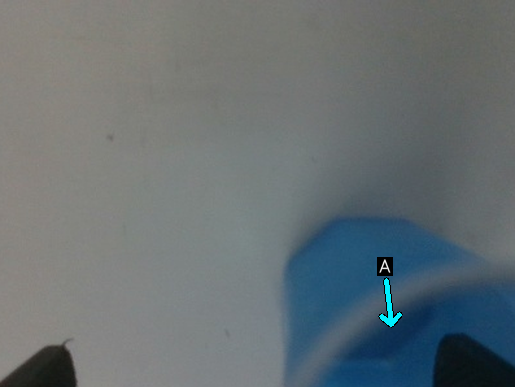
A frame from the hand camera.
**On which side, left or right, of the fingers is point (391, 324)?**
right

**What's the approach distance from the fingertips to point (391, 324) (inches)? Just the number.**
2.2

